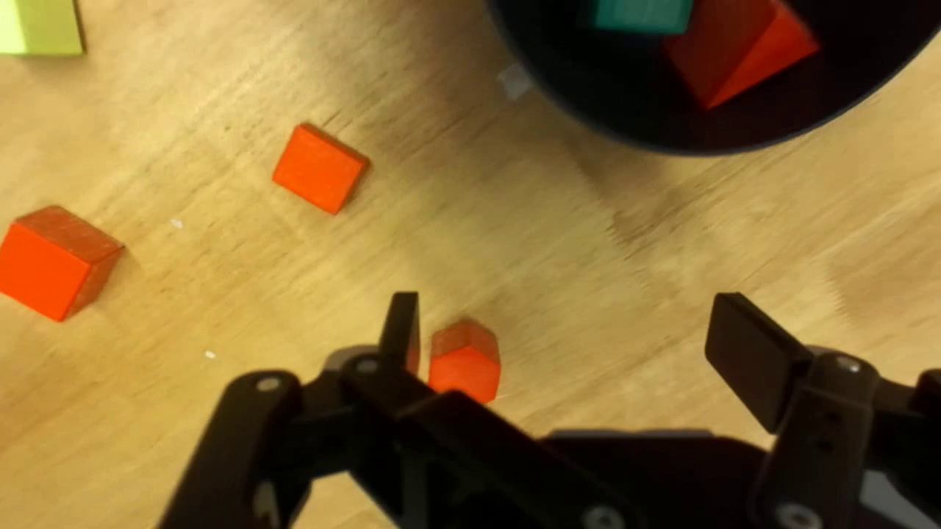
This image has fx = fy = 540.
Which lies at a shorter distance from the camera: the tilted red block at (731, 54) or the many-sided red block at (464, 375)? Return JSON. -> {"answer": "tilted red block"}
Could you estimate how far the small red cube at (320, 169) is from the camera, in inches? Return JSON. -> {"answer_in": 9.4}
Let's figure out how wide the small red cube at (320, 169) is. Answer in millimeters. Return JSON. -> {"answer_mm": 35}
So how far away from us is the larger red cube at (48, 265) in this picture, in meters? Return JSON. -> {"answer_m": 0.241}
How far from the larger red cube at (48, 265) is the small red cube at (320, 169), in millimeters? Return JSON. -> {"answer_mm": 129}
